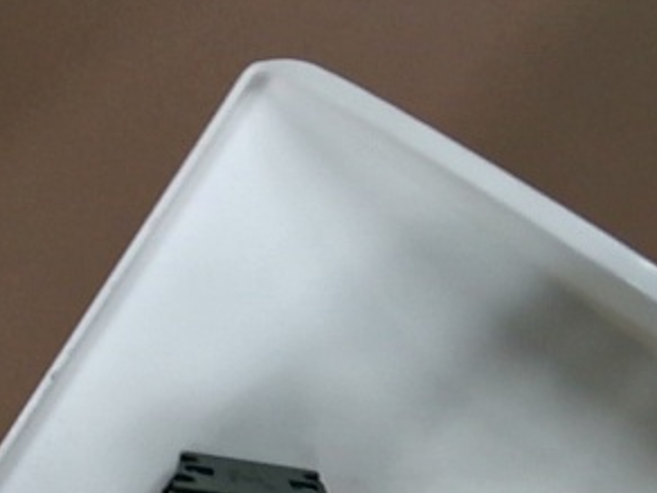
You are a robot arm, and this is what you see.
the drawer at (541, 449) depth value: 19.9 cm
less depth (the surface at (226, 485) vs the surface at (615, 131)): the surface at (226, 485)
the surface at (401, 345) distance from lens: 19.3 cm
more distant: the surface at (626, 70) or the surface at (246, 282): the surface at (626, 70)
the surface at (586, 307) camera distance: 19.0 cm
the surface at (183, 25) camera depth: 39.2 cm
Euclidean distance the surface at (626, 70) to the drawer at (541, 449): 26.5 cm
